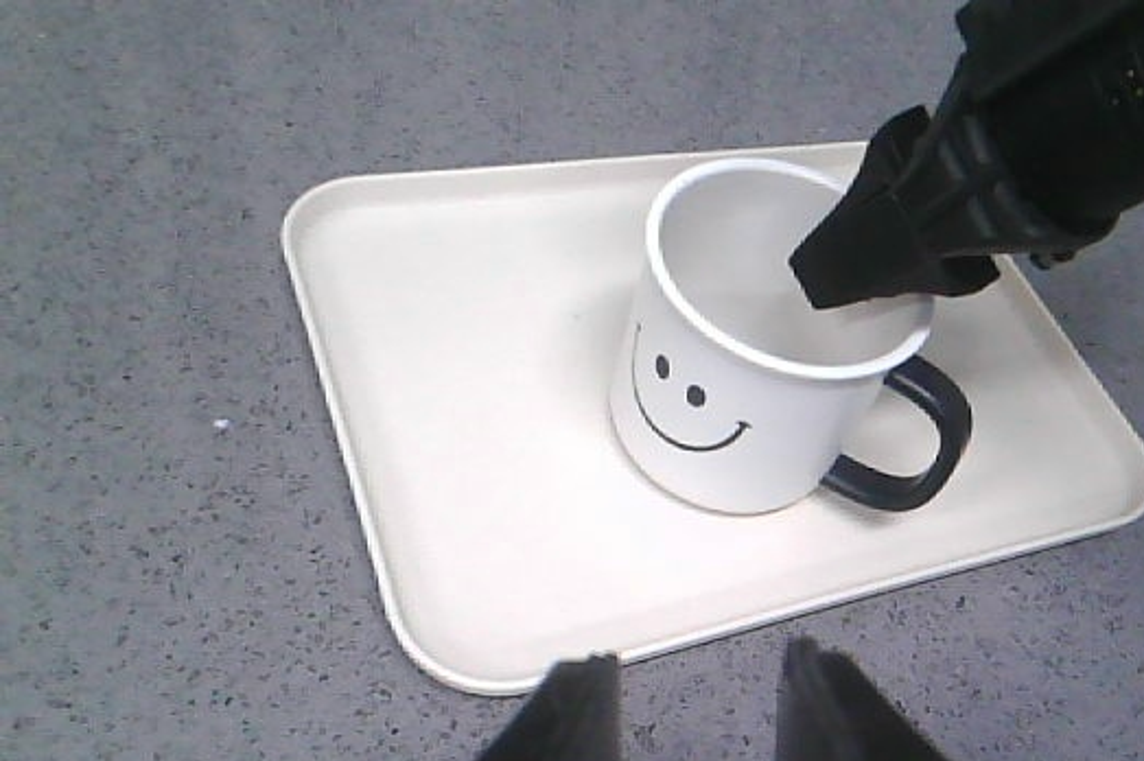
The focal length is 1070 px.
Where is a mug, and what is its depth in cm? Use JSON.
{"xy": [740, 392], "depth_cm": 31.5}
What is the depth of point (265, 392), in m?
0.365
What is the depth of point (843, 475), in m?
0.374
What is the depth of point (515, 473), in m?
0.368
